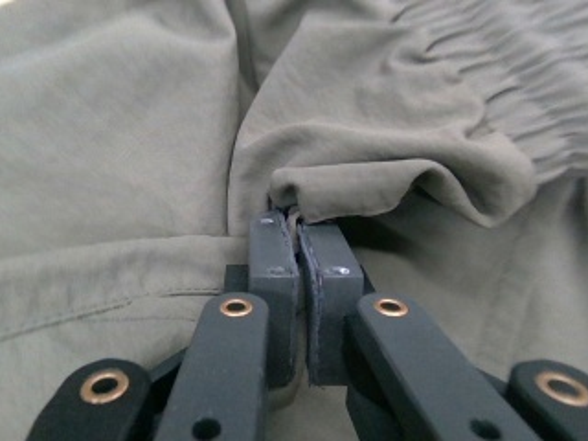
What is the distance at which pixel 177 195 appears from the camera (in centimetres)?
12.3

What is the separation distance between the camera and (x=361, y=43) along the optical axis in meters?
0.132

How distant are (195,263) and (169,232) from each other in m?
0.016

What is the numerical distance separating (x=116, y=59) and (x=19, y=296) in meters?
0.101

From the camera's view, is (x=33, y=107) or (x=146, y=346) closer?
(x=146, y=346)

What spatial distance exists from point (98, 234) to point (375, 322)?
0.087 m

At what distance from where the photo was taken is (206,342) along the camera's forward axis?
6.2 centimetres

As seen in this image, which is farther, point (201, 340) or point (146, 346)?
point (146, 346)

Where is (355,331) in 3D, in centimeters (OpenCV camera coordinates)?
(1.1, 2.0, 7.3)

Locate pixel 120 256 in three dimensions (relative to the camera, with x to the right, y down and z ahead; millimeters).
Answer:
(-47, 10, 104)

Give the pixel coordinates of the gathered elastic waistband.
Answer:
(502,63)

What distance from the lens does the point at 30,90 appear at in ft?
0.474

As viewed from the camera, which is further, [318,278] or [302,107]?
[302,107]

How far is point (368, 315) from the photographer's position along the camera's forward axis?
0.233ft

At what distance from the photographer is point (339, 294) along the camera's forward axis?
3.18 inches

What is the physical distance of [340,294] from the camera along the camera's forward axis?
81 mm

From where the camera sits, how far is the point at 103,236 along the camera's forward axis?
114 mm
